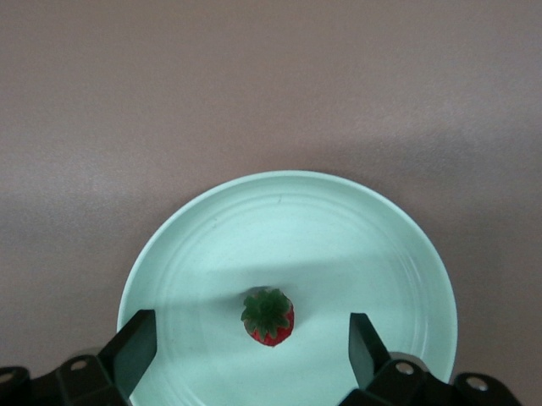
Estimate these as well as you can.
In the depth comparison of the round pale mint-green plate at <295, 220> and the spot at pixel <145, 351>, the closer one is the spot at pixel <145, 351>.
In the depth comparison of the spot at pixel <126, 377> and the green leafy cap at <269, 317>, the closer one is the spot at pixel <126, 377>.
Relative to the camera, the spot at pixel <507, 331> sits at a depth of 22.1 cm.
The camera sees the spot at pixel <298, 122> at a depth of 20.3 cm.
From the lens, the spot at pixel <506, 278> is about 21.8 cm away.
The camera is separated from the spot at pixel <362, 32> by 19.9 cm.
